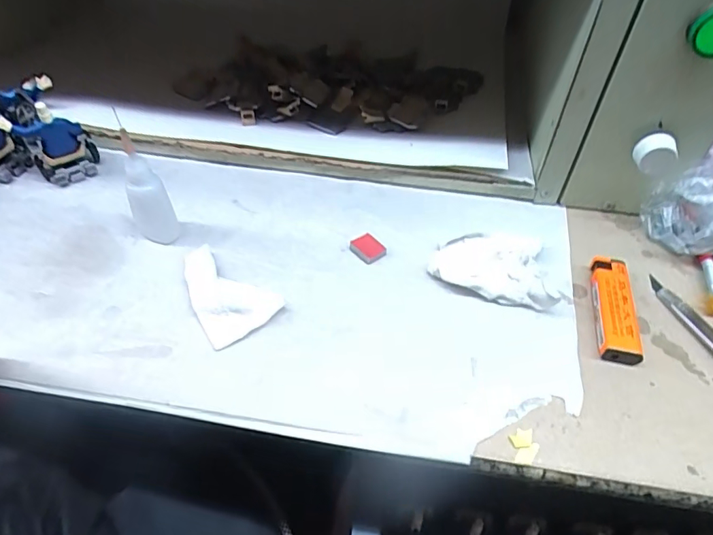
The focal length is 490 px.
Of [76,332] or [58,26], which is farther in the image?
[58,26]

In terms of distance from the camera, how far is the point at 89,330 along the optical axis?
312mm

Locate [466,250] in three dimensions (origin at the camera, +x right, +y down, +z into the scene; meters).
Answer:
(0.080, -0.012, 0.356)

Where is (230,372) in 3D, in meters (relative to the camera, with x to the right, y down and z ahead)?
(-0.074, 0.062, 0.289)

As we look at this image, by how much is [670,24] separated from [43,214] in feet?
1.483

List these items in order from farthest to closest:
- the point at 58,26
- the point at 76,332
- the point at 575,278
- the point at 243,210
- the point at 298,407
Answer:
the point at 58,26, the point at 243,210, the point at 575,278, the point at 76,332, the point at 298,407

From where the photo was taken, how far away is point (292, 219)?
38.3 centimetres

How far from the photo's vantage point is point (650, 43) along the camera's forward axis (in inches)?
11.94

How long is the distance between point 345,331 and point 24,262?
23.2 centimetres

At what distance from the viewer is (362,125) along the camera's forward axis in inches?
17.69

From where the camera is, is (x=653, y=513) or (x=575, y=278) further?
(x=653, y=513)

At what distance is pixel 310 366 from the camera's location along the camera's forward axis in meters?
0.297

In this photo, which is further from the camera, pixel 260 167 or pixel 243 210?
pixel 260 167

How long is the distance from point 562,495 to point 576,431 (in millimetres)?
183

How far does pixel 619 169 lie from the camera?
0.366 metres

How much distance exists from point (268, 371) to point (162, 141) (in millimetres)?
252

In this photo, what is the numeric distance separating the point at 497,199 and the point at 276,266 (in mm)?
190

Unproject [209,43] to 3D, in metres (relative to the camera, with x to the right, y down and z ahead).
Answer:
(-0.175, -0.267, 0.585)

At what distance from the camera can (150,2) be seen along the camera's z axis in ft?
2.203

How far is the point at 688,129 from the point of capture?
1.085ft

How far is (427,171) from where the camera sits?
404 mm

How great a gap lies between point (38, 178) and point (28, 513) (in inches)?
10.13

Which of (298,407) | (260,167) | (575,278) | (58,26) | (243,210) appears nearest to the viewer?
(298,407)
